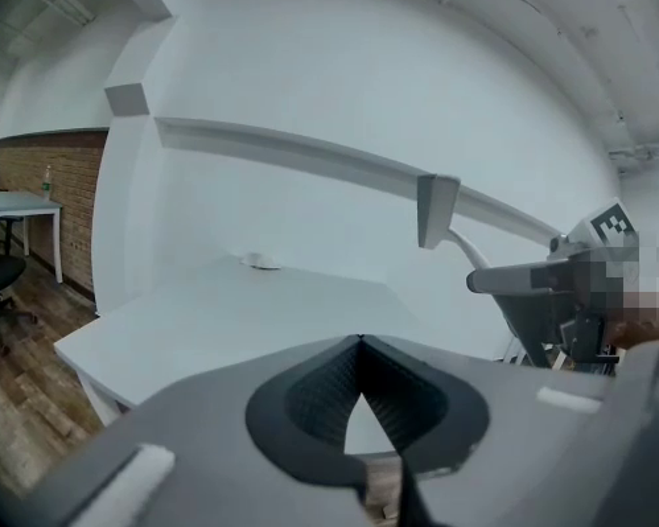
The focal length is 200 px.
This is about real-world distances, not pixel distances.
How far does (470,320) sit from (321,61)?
2.102 meters

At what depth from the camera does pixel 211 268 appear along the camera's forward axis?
0.916m

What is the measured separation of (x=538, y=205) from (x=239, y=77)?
228.8cm

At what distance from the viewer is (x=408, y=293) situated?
1.285m

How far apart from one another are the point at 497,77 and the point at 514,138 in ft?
1.730

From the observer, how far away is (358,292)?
1.024 metres

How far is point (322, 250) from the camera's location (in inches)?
47.45

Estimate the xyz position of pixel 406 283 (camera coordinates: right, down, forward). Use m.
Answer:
(0.504, 0.139, 1.269)

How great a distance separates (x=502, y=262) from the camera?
127.3 centimetres

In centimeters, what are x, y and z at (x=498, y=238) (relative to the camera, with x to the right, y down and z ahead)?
(131.6, -17.2, 122.8)

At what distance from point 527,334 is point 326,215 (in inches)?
43.40

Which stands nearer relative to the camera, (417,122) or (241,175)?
(417,122)

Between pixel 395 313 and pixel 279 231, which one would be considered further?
pixel 279 231

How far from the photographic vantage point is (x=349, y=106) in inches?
34.93

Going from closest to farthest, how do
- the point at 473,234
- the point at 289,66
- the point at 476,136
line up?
the point at 289,66, the point at 476,136, the point at 473,234

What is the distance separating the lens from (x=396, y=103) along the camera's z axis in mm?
884

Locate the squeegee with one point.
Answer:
(439,208)

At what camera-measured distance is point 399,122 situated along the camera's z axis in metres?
0.909
